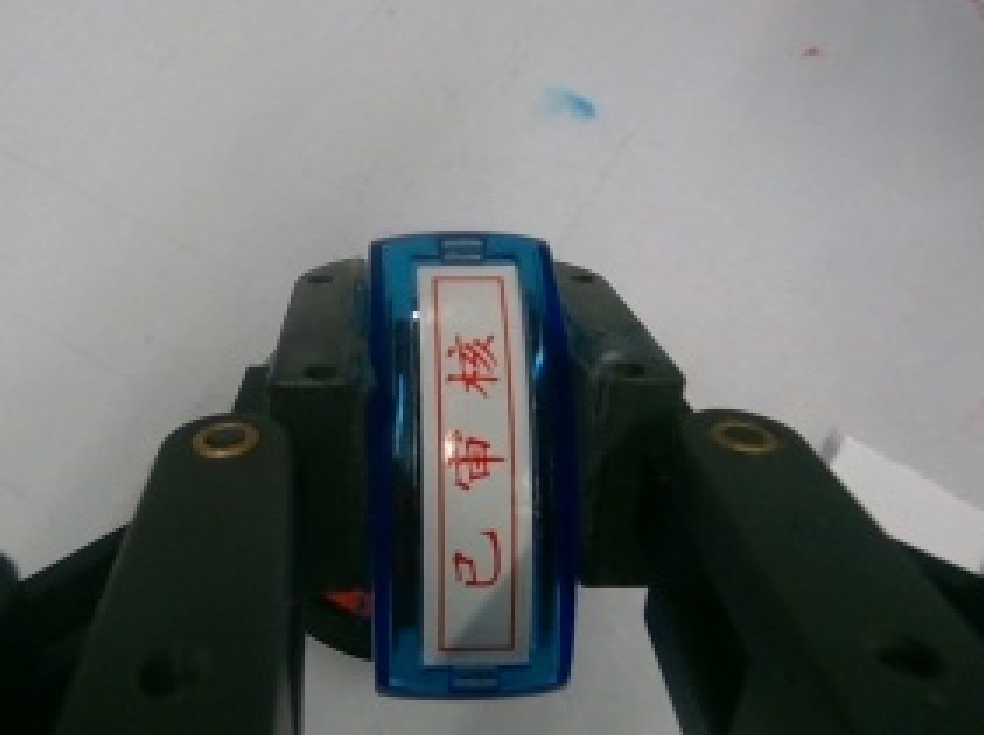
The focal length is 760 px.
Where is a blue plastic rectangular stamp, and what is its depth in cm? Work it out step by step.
Position in the image: (470, 411)
Edges: (474, 236), (474, 694)
Size in pixels = 694 - 236 = 458 px
Real size ≈ 5.8 cm
Distance from the camera = focal length · real size / size in pixels = 760 · 5.8 / 458 = 9.6 cm
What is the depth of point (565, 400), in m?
0.091
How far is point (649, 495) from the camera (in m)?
0.086
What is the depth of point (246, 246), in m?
0.165
